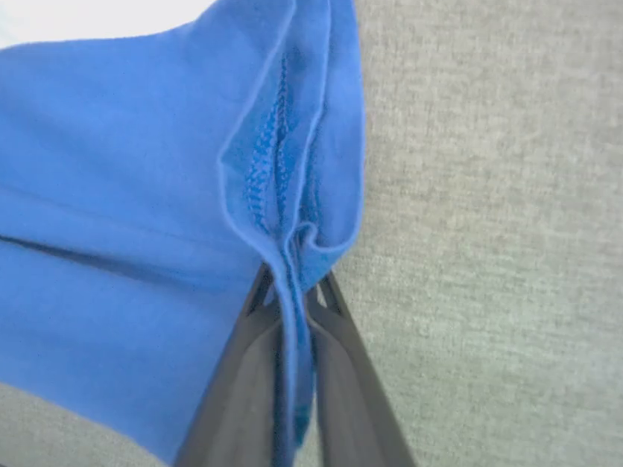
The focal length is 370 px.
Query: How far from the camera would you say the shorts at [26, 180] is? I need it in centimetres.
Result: I'd say 12.8 cm.
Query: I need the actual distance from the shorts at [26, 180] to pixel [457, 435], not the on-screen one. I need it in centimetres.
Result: I'd say 17.1 cm.
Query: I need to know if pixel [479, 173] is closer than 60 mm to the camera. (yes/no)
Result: No
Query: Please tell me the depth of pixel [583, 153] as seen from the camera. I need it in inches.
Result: Depth: 4.2 in.
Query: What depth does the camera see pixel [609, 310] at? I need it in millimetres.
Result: Around 108 mm.
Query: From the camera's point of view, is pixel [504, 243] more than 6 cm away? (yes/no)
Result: Yes
